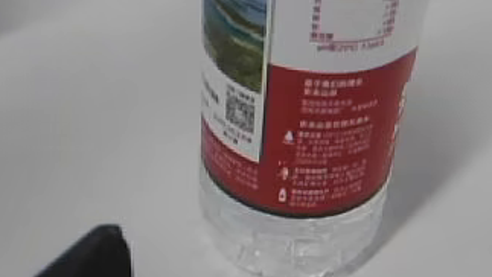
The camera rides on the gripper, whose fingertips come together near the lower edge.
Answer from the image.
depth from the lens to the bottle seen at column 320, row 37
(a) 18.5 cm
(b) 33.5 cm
(a) 18.5 cm
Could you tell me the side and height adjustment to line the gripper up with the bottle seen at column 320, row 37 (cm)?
0.1 cm to the left, 1.5 cm up.
